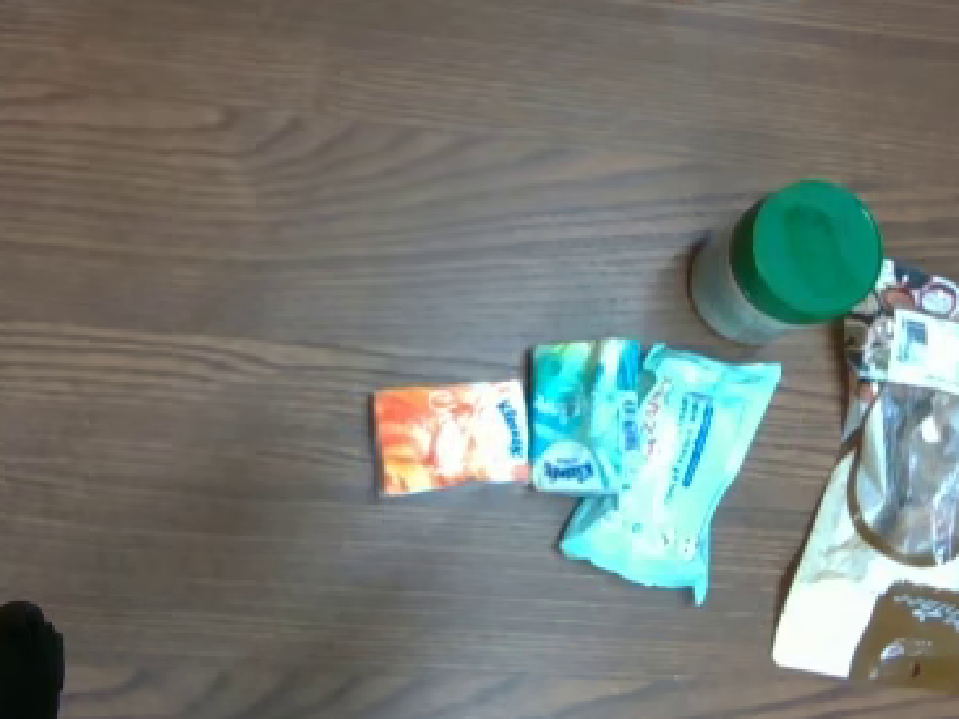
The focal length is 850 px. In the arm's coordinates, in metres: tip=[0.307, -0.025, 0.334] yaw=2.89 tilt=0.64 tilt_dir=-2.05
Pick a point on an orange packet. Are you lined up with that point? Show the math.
Orange packet: at (450, 430)
Spot straight below the gripper: (393, 530)
Gap right in the image ≈ 0.025 m
Gap up in the image ≈ 0.049 m
Image right, in the arm's axes = (cos(yaw), sin(yaw)) = (cos(2.89), sin(2.89)) = (-0.969, 0.249)
Image up, in the arm's axes = (-sin(yaw), cos(yaw)) = (-0.249, -0.969)
Move = gap right × image right + gap up × image up = 0.025 × (-0.969, 0.249) + 0.049 × (-0.249, -0.969) = (-0.036, -0.041) m
Goal = tip + move = (0.307, -0.025) + (-0.036, -0.041) = (0.271, -0.066) m
Distance to move = √((-0.036)² + (-0.041)²) = 0.055 m
Lined up (within 0.02 m)? 0.055 ≥ 0.02, so no
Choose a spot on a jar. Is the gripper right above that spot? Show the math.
Jar: at (787, 267)
Spot straight below the gripper: (393, 530)
Gap right in the image ≈ 0.172 m
Gap up in the image ≈ 0.122 m
Image right, in the arm's axes = (cos(yaw), sin(yaw)) = (cos(2.89), sin(2.89)) = (-0.969, 0.249)
Image up, in the arm's axes = (-sin(yaw), cos(yaw)) = (-0.249, -0.969)
Move = gap right × image right + gap up × image up = 0.172 × (-0.969, 0.249) + 0.122 × (-0.249, -0.969) = (-0.197, -0.075) m
Goal = tip + move = (0.307, -0.025) + (-0.197, -0.075) = (0.110, -0.100) m
Distance to move = √((-0.197)² + (-0.075)²) = 0.211 m
Lined up (within 0.02 m)? 0.211 ≥ 0.02, so no
